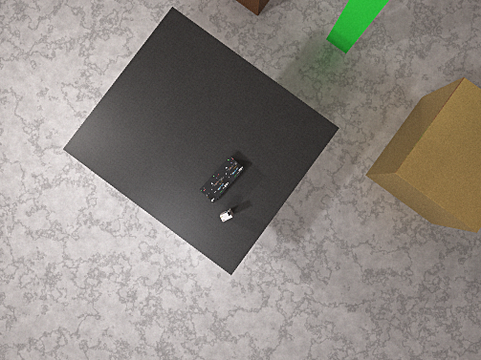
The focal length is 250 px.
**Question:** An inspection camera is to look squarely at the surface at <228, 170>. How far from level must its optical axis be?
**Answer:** 90 deg

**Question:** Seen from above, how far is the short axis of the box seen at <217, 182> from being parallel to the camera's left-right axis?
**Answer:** 39 deg

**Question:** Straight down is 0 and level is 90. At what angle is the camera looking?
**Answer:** 1 deg

